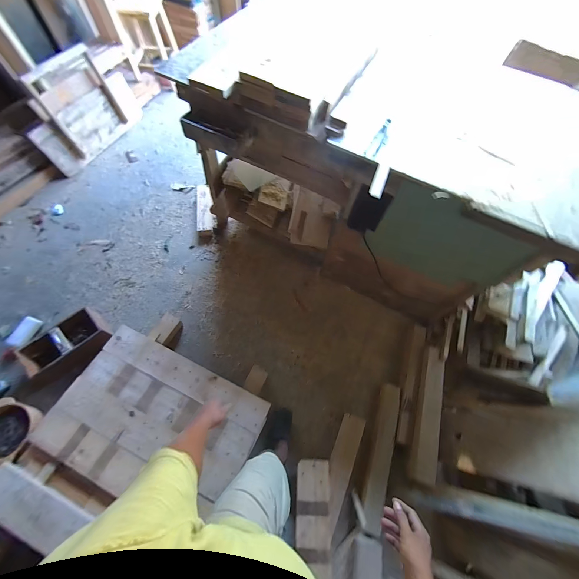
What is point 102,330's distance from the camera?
4.377 feet

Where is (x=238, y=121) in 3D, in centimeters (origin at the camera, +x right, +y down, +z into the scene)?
(-20.6, -67.6, 105.1)

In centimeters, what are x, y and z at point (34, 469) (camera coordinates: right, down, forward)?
(-104.4, 73.8, 107.2)

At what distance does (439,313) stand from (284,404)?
954 millimetres

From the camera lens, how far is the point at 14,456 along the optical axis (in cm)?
109.6

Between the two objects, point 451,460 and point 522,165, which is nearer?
point 522,165

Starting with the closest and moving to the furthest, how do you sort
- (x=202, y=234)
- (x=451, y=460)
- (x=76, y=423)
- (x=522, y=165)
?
(x=522, y=165), (x=76, y=423), (x=451, y=460), (x=202, y=234)

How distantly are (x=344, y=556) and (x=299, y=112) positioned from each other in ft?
5.63

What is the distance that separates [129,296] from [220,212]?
0.73 metres

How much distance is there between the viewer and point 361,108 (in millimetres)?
994

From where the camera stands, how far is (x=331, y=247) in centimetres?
141.1

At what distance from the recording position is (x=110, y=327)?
4.628 ft

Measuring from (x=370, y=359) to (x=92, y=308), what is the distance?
1.59 m

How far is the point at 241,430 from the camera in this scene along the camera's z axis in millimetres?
1177

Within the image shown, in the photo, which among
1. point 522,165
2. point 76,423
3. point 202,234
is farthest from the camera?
point 202,234

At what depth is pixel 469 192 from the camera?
0.89 metres

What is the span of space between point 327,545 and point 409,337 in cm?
105.6

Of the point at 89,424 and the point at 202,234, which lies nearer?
the point at 89,424

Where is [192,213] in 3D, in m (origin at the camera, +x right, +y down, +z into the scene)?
(-0.682, -0.538, 1.851)

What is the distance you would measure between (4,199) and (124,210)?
0.80m

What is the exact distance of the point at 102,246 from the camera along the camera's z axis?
167.2 cm

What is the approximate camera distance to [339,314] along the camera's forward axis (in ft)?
4.87
